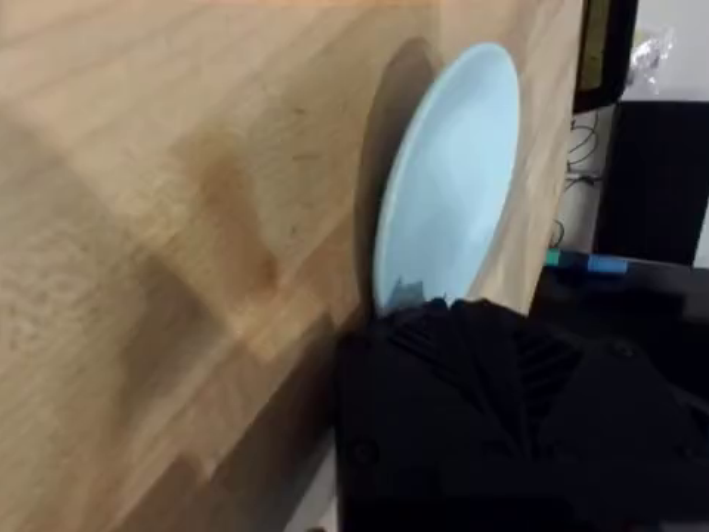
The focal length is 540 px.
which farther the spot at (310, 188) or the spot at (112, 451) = The spot at (310, 188).
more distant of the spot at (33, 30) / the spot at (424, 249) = The spot at (424, 249).
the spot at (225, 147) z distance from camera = 105 millimetres.
